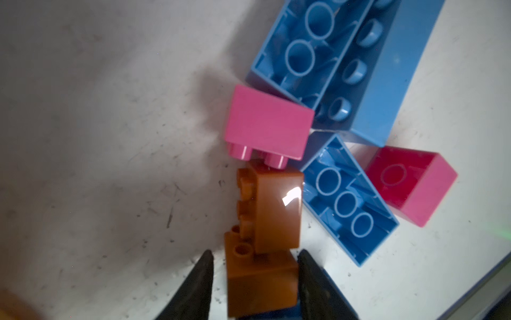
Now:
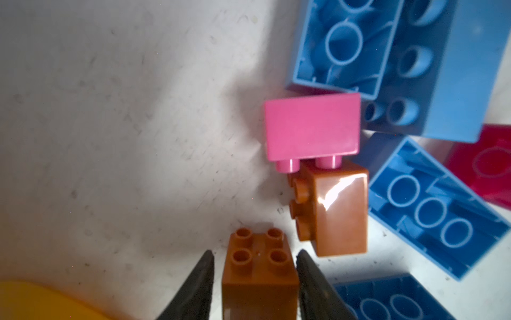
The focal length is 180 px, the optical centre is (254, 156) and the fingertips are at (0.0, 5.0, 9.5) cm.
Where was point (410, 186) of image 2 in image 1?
[334, 178]
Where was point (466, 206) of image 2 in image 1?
[371, 206]
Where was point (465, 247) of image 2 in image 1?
[366, 238]
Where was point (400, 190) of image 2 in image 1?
[326, 181]
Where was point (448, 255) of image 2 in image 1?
[354, 244]
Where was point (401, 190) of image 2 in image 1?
[326, 181]
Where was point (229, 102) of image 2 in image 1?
[196, 83]
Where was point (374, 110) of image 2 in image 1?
[319, 110]
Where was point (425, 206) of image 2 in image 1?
[342, 198]
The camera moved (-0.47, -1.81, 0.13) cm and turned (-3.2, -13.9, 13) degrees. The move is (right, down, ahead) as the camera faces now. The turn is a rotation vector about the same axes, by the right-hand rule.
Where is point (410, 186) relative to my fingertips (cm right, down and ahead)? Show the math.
In image 1: (334, 178)
Lens distortion: small
Corrected for the turn = (334, 178) rotated by (3.2, 13.9, -13) degrees = (396, 144)
Parallax in y = 144 - 186 = -42 px
Pixels from centre = 144 - 156 = -12 px
Depth = (focal length * move down - pixels from centre * move ahead) / parallax = (180 * (-1.81) - (-12) * 0.13) / (-42) = (-325.8 - (-1.56)) / (-42) = -324.24 / (-42) = 7.7 cm
Right of the camera = (x - centre x) * depth / focal length = (410 - 254) * 7.7 / 180 = 6.7 cm
Down from the camera = (y - centre y) * depth / focal length = (186 - 156) * 7.7 / 180 = 1.3 cm
Offset = (right, down, depth) - fingertips = (6.7, 1.3, 7.7) - (0.0, 5.0, 9.5) = (6.7, -3.7, -1.8) cm
Between the fingers? no
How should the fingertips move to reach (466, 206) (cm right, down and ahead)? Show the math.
In image 1: (371, 206)
Lens distortion: small
Corrected for the turn = (371, 206) rotated by (3.2, 13.9, -13) degrees = (454, 167)
Parallax in y = 167 - 206 = -39 px
Pixels from centre = 167 - 156 = 11 px
Depth = (focal length * move down - pixels from centre * move ahead) / parallax = (180 * (-1.81) - 11 * 0.13) / (-39) = (-325.8 - 1.43) / (-39) = -327.23 / (-39) = 8.4 cm
Right of the camera ~ 10.0 cm
Down from the camera ~ 2.2 cm
Offset = (right, down, depth) - fingertips = (10.0, 2.2, 8.4) - (0.0, 5.0, 9.5) = (10.0, -2.8, -1.1) cm
Between the fingers? no
